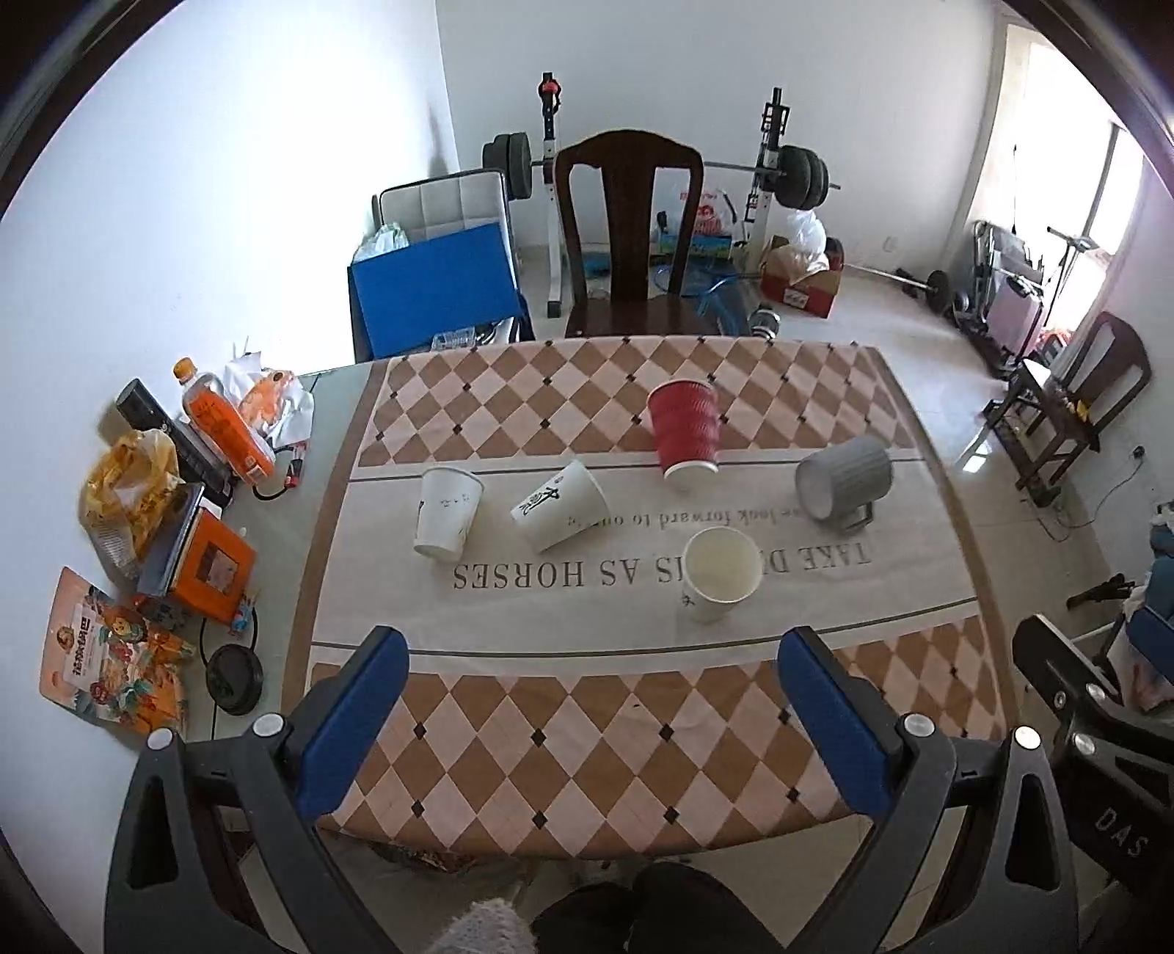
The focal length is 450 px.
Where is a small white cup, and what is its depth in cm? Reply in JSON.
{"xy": [446, 512], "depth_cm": 46.3}
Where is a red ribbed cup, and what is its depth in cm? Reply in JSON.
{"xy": [684, 434], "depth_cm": 49.9}
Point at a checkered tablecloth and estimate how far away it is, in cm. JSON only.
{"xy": [588, 720], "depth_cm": 39.7}
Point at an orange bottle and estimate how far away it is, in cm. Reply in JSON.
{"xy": [221, 419], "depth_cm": 45.4}
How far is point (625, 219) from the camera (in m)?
1.127
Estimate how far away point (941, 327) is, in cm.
199.9
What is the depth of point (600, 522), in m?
0.489
